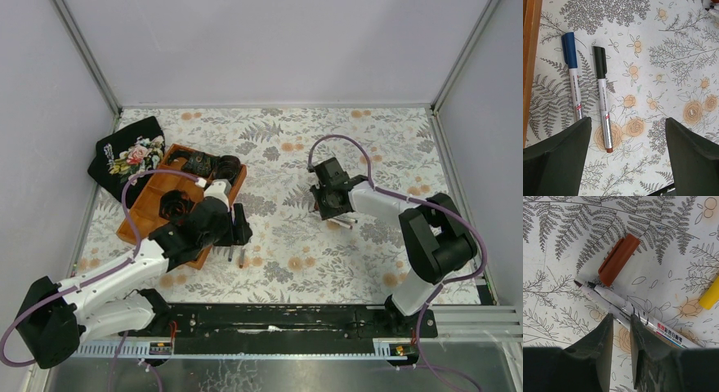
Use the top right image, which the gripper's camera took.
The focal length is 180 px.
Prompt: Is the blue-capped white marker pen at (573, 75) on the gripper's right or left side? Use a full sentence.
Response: For alignment with the blue-capped white marker pen at (573, 75), the direction of travel is left.

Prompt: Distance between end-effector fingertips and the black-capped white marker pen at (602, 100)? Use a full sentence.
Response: The gap from the gripper tips to the black-capped white marker pen at (602, 100) is around 8.7 centimeters.

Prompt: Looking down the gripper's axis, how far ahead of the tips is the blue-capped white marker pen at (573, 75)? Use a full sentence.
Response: Only counting the approach direction, the blue-capped white marker pen at (573, 75) is forward of the fingertip plane by 7.4 centimeters.

